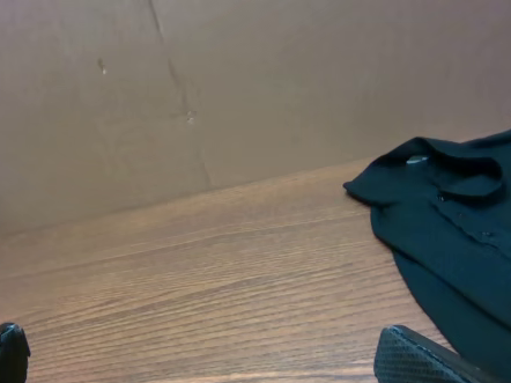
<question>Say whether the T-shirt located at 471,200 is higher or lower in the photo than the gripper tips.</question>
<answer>higher</answer>
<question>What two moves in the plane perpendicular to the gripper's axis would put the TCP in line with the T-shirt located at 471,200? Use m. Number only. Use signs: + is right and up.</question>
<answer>+0.274, -0.081</answer>
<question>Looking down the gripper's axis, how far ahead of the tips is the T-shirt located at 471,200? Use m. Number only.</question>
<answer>0.279</answer>
